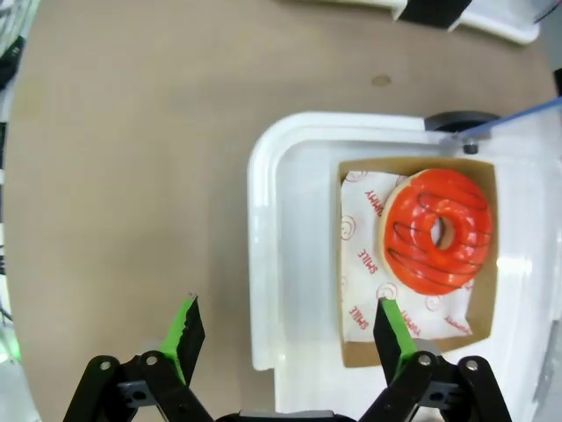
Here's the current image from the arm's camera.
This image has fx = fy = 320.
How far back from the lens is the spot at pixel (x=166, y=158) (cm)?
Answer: 23.1
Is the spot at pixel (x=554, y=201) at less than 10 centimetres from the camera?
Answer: no
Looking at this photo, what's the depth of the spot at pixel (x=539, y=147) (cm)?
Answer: 22.1
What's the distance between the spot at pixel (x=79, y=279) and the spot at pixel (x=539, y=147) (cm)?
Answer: 42.8
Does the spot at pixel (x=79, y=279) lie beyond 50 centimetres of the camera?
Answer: no
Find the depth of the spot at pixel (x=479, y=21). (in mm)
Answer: 216
